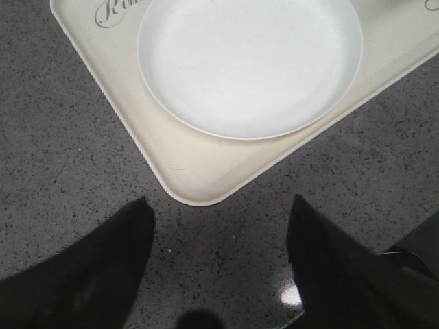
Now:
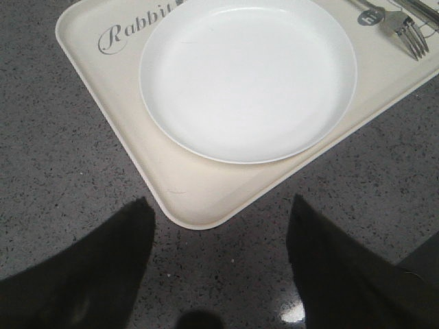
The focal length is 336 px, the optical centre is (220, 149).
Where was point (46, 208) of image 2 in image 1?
[45, 185]
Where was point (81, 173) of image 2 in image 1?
[79, 149]
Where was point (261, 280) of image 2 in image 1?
[262, 256]
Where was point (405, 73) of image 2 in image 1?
[411, 47]
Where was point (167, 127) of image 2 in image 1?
[166, 102]
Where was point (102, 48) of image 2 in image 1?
[99, 21]
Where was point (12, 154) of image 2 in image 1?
[8, 130]
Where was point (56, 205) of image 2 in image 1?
[55, 181]
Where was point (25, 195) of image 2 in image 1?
[22, 171]
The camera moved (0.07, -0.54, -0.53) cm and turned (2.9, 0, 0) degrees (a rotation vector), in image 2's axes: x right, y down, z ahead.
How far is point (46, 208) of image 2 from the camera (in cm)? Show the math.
Same point in image 1: (45, 185)
Lens distortion: small
With the camera's turn undone = (45, 185) rotated by (-2.9, 0, 0) degrees = (44, 202)
Parallax in y = 202 - 208 = -6 px, too small to triangulate
Depth by eye: about 26.7 cm
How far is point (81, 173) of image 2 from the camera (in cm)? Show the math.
Same point in image 1: (79, 149)
Lens distortion: small
With the camera's turn undone = (79, 149) rotated by (-2.9, 0, 0) degrees = (79, 166)
Parallax in y = 166 - 173 = -7 px, too small to triangulate
Depth by eye: about 27.8 cm
